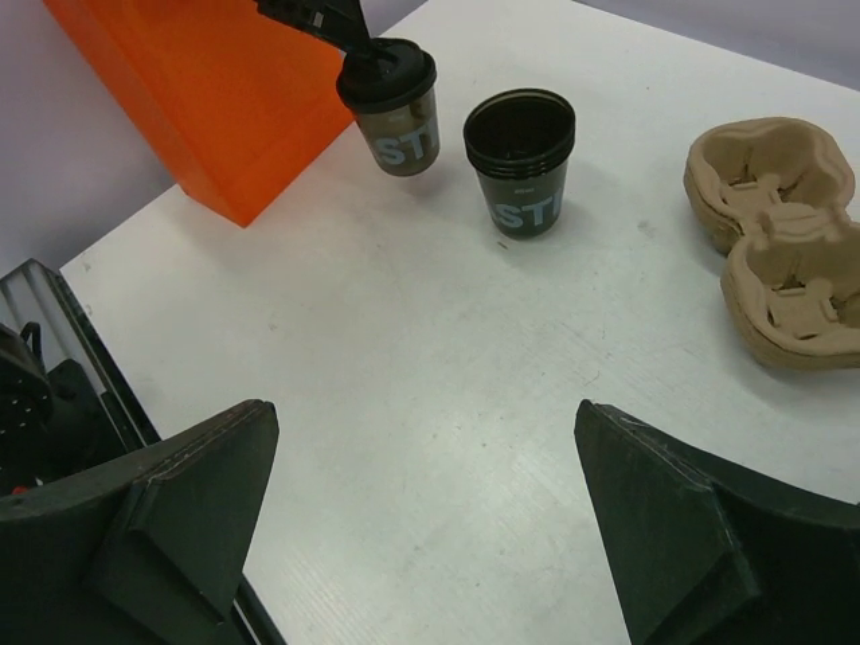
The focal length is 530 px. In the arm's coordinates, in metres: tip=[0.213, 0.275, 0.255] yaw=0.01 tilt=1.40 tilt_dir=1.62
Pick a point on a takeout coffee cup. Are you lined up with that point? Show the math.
Takeout coffee cup: at (393, 106)
Going straight down, the gripper lands at: (499, 531)
Error right in the image ≈ -0.058 m
Error up in the image ≈ 0.322 m
Image right, in the arm's axes = (cos(yaw), sin(yaw)) = (cos(0.01), sin(0.01)) = (1.000, 0.010)
Image up, in the arm's axes = (-sin(yaw), cos(yaw)) = (-0.010, 1.000)
Move = error right × image right + error up × image up = -0.058 × (1.000, 0.010) + 0.322 × (-0.010, 1.000) = (-0.061, 0.321) m
Target = tip + move = (0.213, 0.275) + (-0.061, 0.321) = (0.152, 0.596) m
Distance to move = √((-0.061)² + 0.321²) = 0.327 m
Lined up (within 0.02 m)? 0.327 ≥ 0.02, so no
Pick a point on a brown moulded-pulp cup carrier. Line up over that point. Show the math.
Brown moulded-pulp cup carrier: at (773, 242)
Going straight down, the gripper lands at: (499, 531)
Error right in the image ≈ 0.213 m
Error up in the image ≈ 0.178 m
Image right, in the arm's axes = (cos(yaw), sin(yaw)) = (cos(0.01), sin(0.01)) = (1.000, 0.010)
Image up, in the arm's axes = (-sin(yaw), cos(yaw)) = (-0.010, 1.000)
Move = error right × image right + error up × image up = 0.213 × (1.000, 0.010) + 0.178 × (-0.010, 1.000) = (0.211, 0.180) m
Target = tip + move = (0.213, 0.275) + (0.211, 0.180) = (0.424, 0.455) m
Distance to move = √(0.211² + 0.180²) = 0.277 m
Lined up to begin with (within 0.02 m)? 0.277 ≥ 0.02, so no
